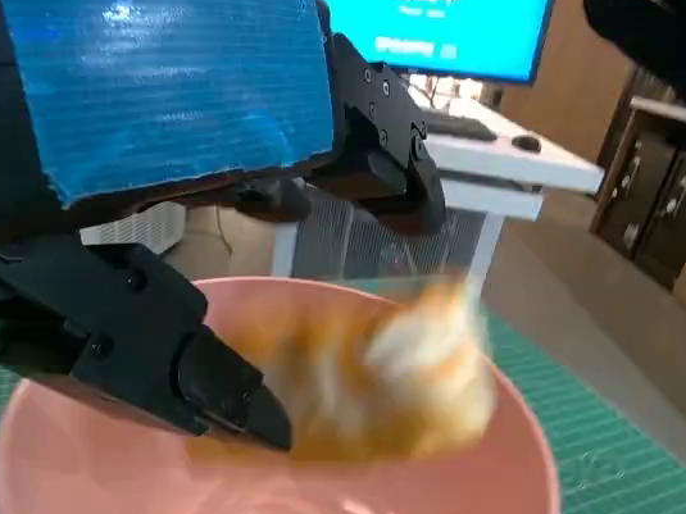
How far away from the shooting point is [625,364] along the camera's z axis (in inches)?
67.41

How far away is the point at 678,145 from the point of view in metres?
2.156

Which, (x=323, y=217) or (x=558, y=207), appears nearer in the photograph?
(x=323, y=217)

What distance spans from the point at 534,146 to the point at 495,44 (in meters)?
0.243

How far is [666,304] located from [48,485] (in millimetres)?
2513

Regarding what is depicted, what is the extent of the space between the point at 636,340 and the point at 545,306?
1.088 feet

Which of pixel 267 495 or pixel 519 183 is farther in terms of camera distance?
pixel 519 183

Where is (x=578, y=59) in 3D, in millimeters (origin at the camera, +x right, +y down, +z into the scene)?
(1289, -1080, 2722)

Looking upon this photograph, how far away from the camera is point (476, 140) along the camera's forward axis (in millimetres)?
1013

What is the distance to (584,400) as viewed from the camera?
374 mm

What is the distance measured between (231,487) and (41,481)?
100 millimetres

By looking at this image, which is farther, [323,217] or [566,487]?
[323,217]

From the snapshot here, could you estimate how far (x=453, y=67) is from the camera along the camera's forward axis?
1.085 metres

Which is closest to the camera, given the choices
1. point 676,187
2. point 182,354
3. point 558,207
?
point 182,354

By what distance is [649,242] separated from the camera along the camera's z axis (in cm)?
225.6

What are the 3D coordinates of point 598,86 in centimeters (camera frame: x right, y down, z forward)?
(136.7, -91.5, 267.4)

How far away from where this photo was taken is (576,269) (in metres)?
2.365

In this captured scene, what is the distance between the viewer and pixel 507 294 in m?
2.035

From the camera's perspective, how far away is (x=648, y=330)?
76.71 inches

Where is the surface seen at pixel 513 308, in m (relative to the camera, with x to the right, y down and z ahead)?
(0.652, 0.195, 1.936)

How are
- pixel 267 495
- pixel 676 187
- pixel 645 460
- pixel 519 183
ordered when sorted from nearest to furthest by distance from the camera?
pixel 267 495 → pixel 645 460 → pixel 519 183 → pixel 676 187

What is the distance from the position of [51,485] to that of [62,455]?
12mm

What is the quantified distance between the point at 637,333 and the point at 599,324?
139mm
